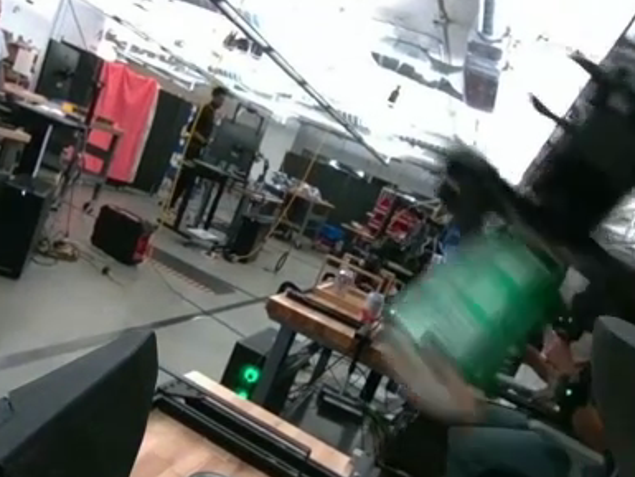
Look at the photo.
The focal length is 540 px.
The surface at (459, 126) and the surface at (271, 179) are 7ft apart.
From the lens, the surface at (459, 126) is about 18ft away.
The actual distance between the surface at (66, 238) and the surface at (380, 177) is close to 10ft.
